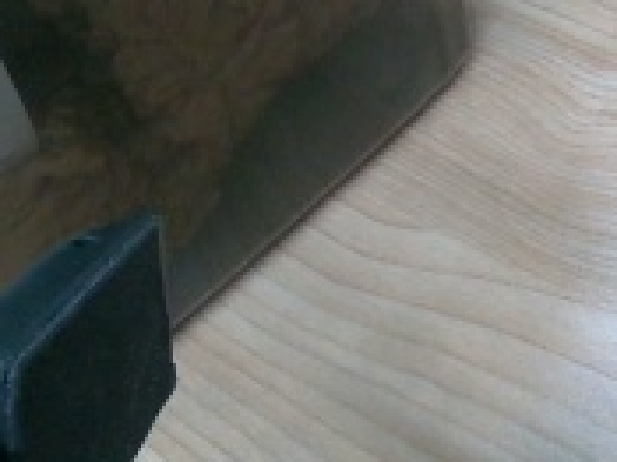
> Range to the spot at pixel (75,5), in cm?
13.7
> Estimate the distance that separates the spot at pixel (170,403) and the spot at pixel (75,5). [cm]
9.0
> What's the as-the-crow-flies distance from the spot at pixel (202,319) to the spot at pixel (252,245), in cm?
2.1
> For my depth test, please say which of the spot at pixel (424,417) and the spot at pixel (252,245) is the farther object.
spot at pixel (252,245)
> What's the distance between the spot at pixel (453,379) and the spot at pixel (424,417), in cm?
1.0
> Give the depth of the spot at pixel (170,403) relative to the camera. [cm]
17.9
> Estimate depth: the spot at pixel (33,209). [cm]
14.1
